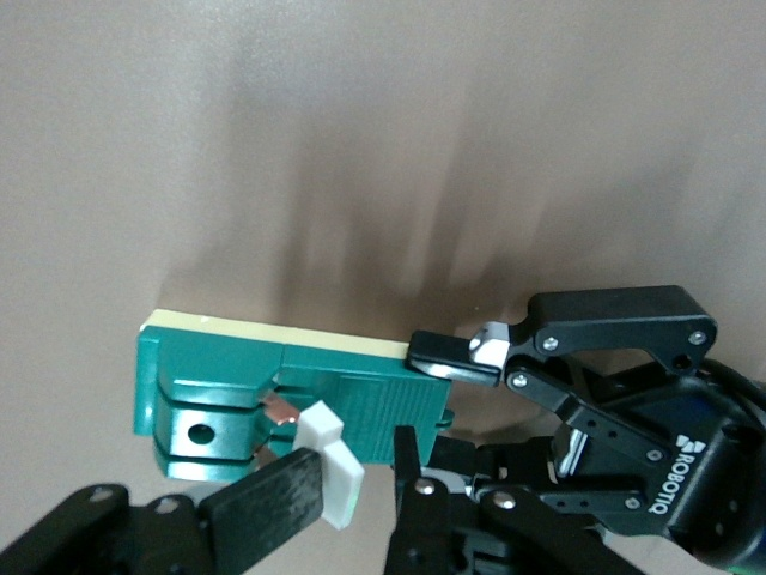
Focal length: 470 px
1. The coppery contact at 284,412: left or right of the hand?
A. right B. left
B.
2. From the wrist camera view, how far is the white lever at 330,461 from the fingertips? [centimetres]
2.2 centimetres
